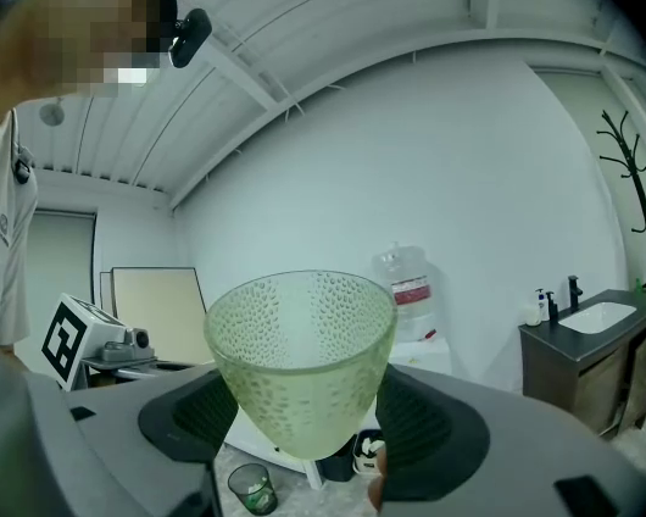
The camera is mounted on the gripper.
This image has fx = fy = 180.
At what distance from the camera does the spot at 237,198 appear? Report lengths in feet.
Relative to the camera, the spot at 237,198 sits at a depth of 5.3 feet.
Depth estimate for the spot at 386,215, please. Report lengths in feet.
As far as I can tell, the spot at 386,215 is 3.5 feet from the camera.
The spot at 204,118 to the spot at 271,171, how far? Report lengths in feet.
The real-world distance between the spot at 204,118 and the spot at 271,171 is approximately 2.8 feet.
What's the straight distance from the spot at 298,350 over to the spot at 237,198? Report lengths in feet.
The spot at 298,350 and the spot at 237,198 are 6.0 feet apart.
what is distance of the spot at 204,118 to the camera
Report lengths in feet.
The depth of the spot at 204,118 is 4.2 feet.
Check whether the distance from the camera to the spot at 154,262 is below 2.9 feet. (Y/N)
N
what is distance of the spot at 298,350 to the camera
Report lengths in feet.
The distance from the camera to the spot at 298,350 is 0.3 feet.
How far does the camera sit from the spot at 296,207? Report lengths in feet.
From where the picture was taken, the spot at 296,207 is about 4.4 feet away.
